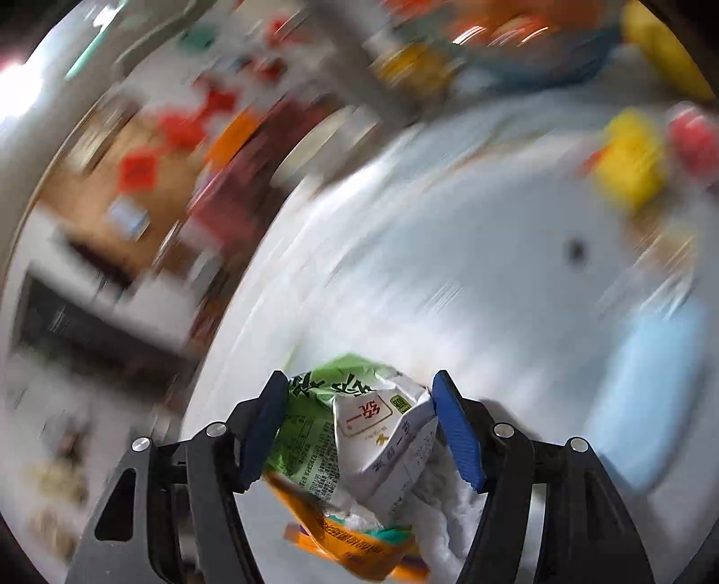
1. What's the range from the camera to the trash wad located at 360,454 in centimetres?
I'd say 9.4 cm.
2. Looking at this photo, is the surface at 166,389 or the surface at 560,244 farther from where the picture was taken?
The surface at 166,389 is more distant.
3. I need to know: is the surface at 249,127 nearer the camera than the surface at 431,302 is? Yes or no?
No
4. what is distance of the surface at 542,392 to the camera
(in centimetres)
It's roughly 10.0 cm from the lens.
